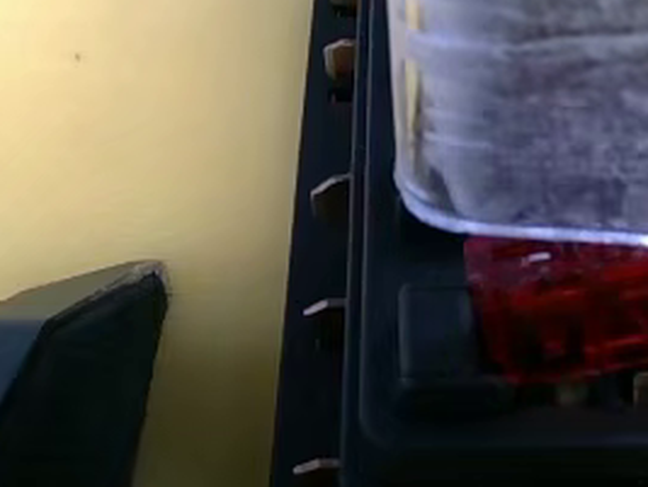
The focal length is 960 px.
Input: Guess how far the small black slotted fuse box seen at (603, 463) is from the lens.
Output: 0.066 metres
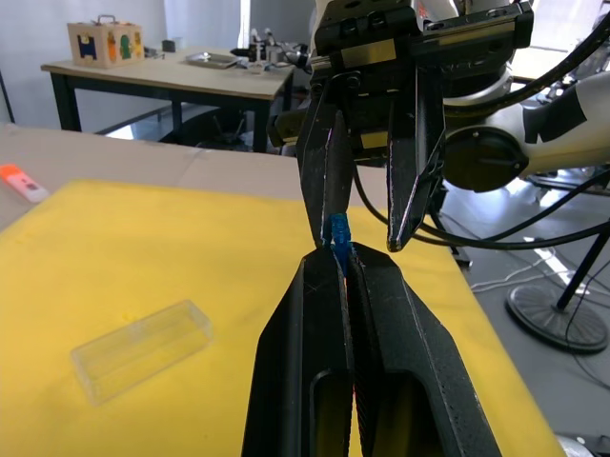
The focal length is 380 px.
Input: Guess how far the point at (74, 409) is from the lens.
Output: 0.241 metres
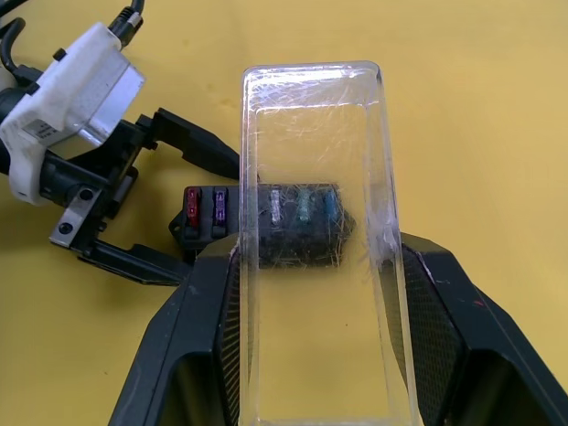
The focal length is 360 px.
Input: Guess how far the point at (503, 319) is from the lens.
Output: 0.063 metres
